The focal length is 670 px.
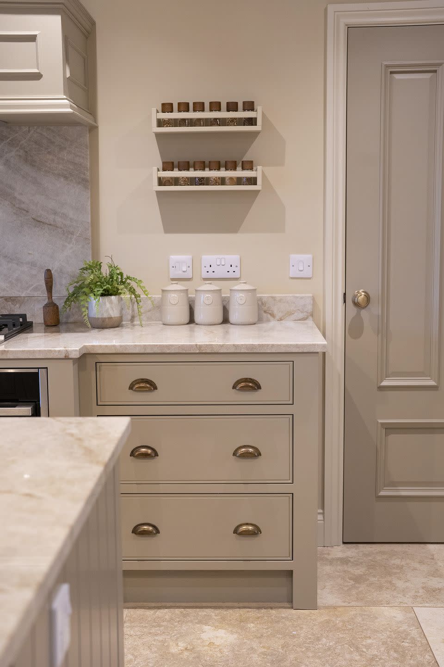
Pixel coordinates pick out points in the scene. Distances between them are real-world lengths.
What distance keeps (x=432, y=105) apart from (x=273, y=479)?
164 cm

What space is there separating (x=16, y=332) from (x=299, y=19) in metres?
1.70

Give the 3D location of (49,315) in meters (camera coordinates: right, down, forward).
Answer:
(-0.71, -0.07, 2.78)

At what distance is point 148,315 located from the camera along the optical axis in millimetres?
2902

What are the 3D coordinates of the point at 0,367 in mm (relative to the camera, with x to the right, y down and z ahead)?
(-757, 116, 2305)

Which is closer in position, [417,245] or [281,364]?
[281,364]

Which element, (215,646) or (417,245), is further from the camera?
(417,245)

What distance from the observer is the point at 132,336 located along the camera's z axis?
253 cm

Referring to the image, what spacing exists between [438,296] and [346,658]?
4.85 ft

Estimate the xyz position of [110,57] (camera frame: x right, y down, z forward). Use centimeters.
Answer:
(-46, -114, 279)

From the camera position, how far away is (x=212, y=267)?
2883 millimetres

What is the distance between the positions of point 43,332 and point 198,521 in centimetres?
95

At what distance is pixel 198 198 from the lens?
9.35ft

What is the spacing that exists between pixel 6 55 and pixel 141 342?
1131 millimetres

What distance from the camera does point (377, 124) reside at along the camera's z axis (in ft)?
9.06

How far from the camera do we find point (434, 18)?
2693mm

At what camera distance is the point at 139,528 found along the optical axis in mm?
2439

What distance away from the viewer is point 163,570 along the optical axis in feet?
8.17

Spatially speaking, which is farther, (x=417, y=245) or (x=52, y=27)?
(x=417, y=245)

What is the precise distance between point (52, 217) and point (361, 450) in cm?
167

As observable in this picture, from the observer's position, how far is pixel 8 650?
658mm
